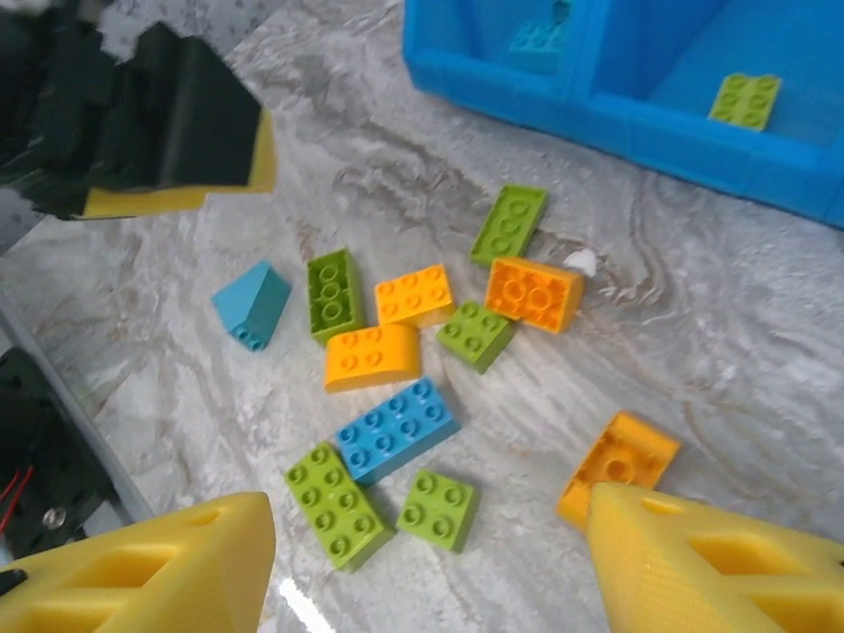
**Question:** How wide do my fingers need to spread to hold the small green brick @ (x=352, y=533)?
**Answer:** 31 mm

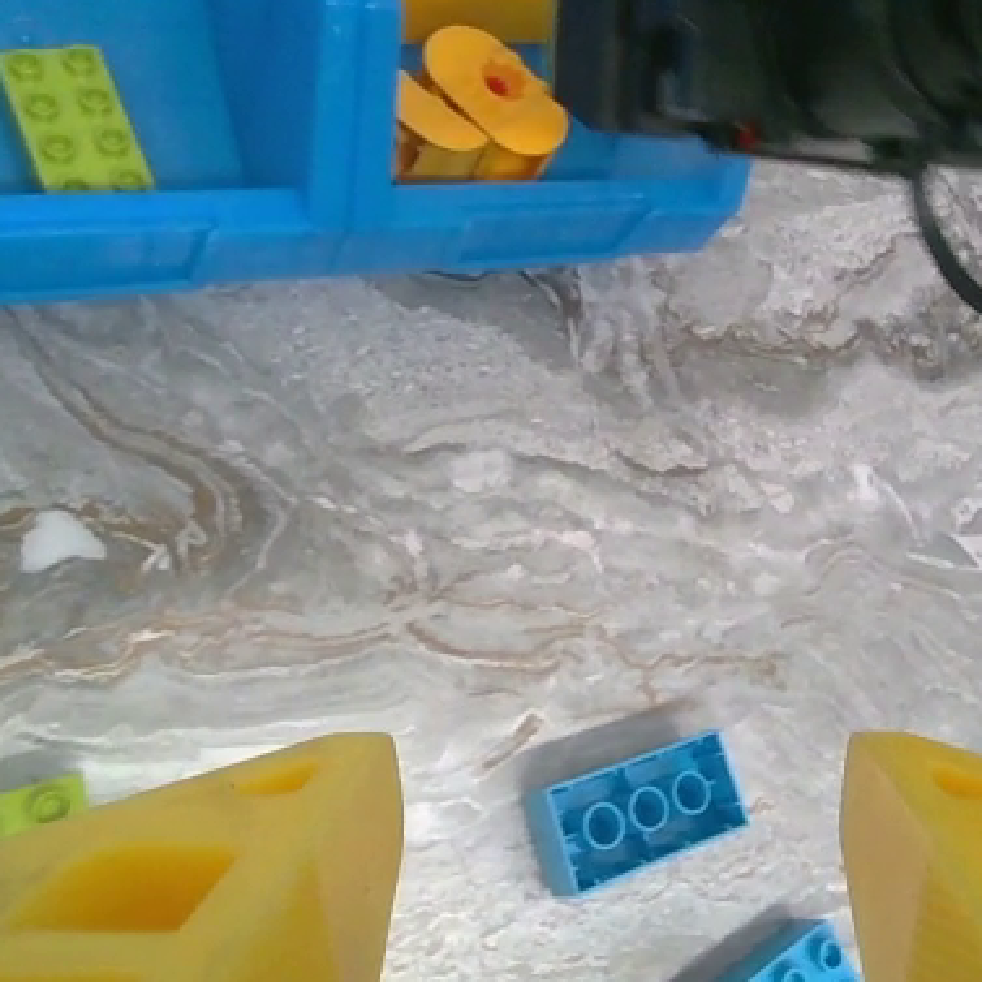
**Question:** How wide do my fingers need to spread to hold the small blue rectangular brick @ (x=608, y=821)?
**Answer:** 31 mm

